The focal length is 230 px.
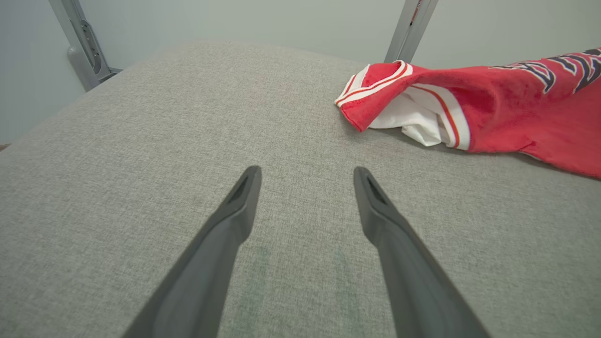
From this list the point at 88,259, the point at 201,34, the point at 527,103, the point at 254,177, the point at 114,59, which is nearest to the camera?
the point at 254,177

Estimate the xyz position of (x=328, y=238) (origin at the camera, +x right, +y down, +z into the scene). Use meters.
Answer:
(0.020, 0.051, 0.152)

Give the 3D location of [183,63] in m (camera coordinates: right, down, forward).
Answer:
(-0.156, -0.134, 0.308)

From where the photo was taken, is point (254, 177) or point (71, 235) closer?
point (254, 177)

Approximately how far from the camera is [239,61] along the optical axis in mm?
317

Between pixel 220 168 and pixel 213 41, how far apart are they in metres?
0.298

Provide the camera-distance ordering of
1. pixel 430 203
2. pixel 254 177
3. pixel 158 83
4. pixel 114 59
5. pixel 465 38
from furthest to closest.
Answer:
pixel 114 59, pixel 465 38, pixel 158 83, pixel 430 203, pixel 254 177

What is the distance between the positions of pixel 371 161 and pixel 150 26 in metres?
0.858

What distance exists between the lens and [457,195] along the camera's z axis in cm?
18.4

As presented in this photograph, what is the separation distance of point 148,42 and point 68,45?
0.244 meters

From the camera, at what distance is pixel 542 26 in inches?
20.40

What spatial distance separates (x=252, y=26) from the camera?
66.2 centimetres

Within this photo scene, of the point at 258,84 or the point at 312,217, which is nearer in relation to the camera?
the point at 312,217

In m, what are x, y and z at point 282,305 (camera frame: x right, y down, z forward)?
(-0.009, 0.080, 0.126)

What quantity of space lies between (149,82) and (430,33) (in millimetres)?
660

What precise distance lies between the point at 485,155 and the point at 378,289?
18.0 cm

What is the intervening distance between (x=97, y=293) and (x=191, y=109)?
0.164 metres

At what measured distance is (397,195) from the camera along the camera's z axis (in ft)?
0.587

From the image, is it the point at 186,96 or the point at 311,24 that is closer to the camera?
the point at 186,96

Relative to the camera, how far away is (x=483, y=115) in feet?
0.653

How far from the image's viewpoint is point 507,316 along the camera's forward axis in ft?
0.430

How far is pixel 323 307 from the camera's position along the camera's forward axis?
0.127m

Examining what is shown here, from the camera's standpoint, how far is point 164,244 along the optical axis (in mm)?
140
